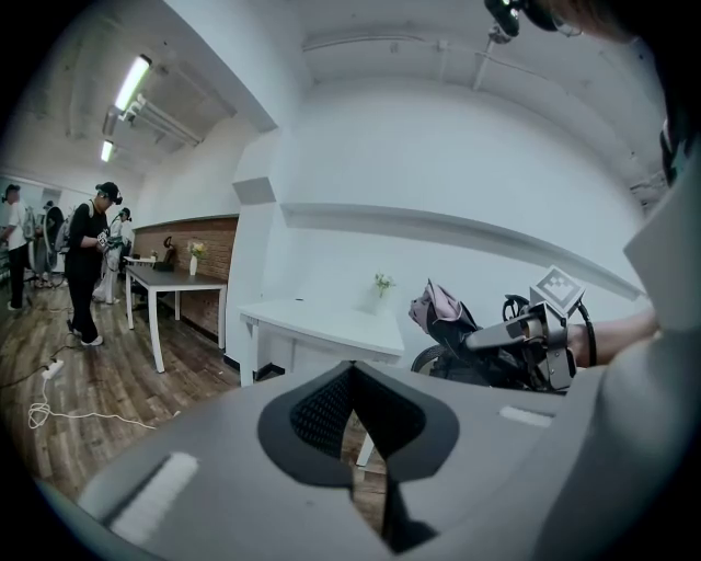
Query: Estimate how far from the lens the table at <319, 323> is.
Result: I'd estimate 28.9 in.
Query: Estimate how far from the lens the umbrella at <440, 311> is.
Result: I'd estimate 8.5 in.
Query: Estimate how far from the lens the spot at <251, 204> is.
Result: I'd estimate 48.7 in.
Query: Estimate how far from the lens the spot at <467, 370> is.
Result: I'd estimate 29.3 in.
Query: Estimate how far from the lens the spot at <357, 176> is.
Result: I'd estimate 41.6 in.
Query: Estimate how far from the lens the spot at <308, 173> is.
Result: I'd estimate 45.1 in.
